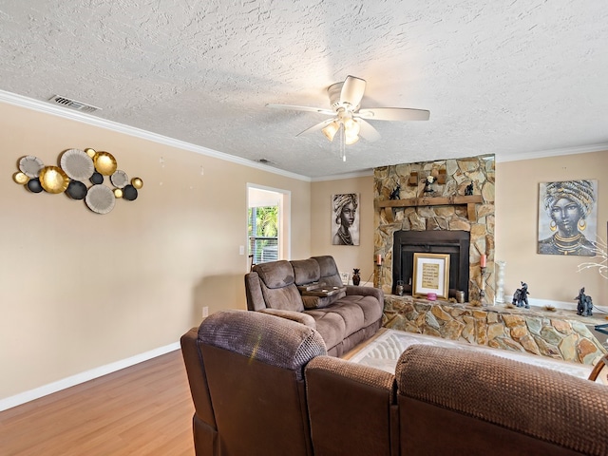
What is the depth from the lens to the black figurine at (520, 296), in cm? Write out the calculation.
Opposite edges: (521, 281), (521, 307)
True size across the view ≈ 31.7 cm
Apparent size = 307 - 281 = 26 px
Focal length ≈ 310 px
Distance = focal length · true size / apparent size = 310 · 31.7 / 26 = 378.0 cm
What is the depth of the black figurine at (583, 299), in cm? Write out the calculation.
Opposite edges: (583, 286), (585, 316)
True size across the view ≈ 33.5 cm
Apparent size = √((585 - 583)² + (316 - 286)²) = 30 px
Distance = focal length · true size / apparent size = 310 · 33.5 / 30 = 346.2 cm
